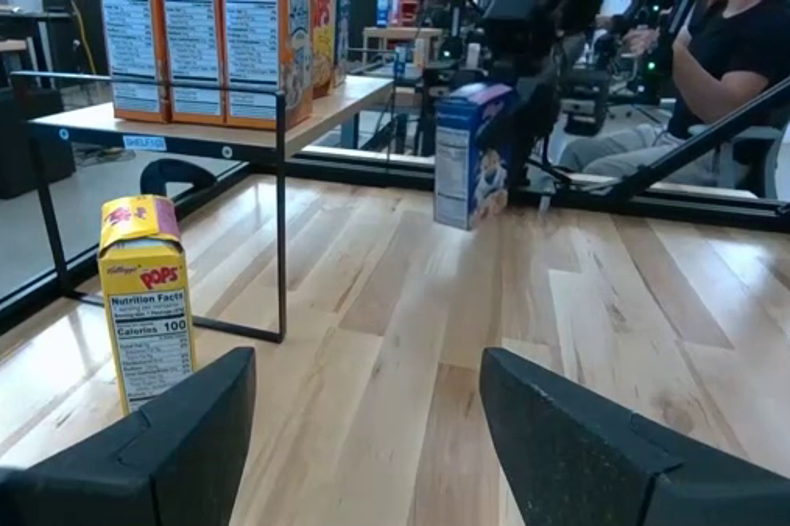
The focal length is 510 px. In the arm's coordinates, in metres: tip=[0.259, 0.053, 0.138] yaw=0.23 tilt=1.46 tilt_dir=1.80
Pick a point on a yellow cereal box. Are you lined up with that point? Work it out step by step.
Yellow cereal box: pixel (141, 259)
Where the gripper would land if it went straight down: below the image
Error right in the image ≈ -0.099 m
Error up in the image ≈ 0.129 m
Image right, in the arm's axes = (cos(yaw), sin(yaw)) = (cos(0.23), sin(0.23)) = (0.974, 0.228)
Image up, in the arm's axes = (-sin(yaw), cos(yaw)) = (-0.228, 0.974)
Move = error right × image right + error up × image up = -0.099 × (0.974, 0.228) + 0.129 × (-0.228, 0.974) = (-0.126, 0.103) m
Goal = tip + move = (0.259, 0.053) + (-0.126, 0.103) = (0.133, 0.156) m
Distance to move = √((-0.126)² + 0.103²) = 0.163 m
Lined up (within 0.02 m)? 0.163 ≥ 0.02, so no
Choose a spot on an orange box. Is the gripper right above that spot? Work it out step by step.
Orange box: pixel (268, 24)
Where the gripper would land if it went straight down: below the image
Error right in the image ≈ -0.051 m
Error up in the image ≈ 0.269 m
Image right, in the arm's axes = (cos(yaw), sin(yaw)) = (cos(0.23), sin(0.23)) = (0.974, 0.228)
Image up, in the arm's axes = (-sin(yaw), cos(yaw)) = (-0.228, 0.974)
Move = error right × image right + error up × image up = -0.051 × (0.974, 0.228) + 0.269 × (-0.228, 0.974) = (-0.111, 0.250) m
Goal = tip + move = (0.259, 0.053) + (-0.111, 0.250) = (0.148, 0.303) m
Distance to move = √((-0.111)² + 0.250²) = 0.274 m
Lined up (within 0.02 m)? 0.274 ≥ 0.02, so no
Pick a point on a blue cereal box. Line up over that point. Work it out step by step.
Blue cereal box: pixel (476, 108)
Where the gripper would land if it went straight down: below the image
Error right in the image ≈ 0.113 m
Error up in the image ≈ 0.362 m
Image right, in the arm's axes = (cos(yaw), sin(yaw)) = (cos(0.23), sin(0.23)) = (0.974, 0.228)
Image up, in the arm's axes = (-sin(yaw), cos(yaw)) = (-0.228, 0.974)
Move = error right × image right + error up × image up = 0.113 × (0.974, 0.228) + 0.362 × (-0.228, 0.974) = (0.028, 0.378) m
Goal = tip + move = (0.259, 0.053) + (0.028, 0.378) = (0.287, 0.431) m
Distance to move = √(0.028² + 0.378²) = 0.379 m
Lined up to begin with (within 0.02 m)? 0.379 ≥ 0.02, so no
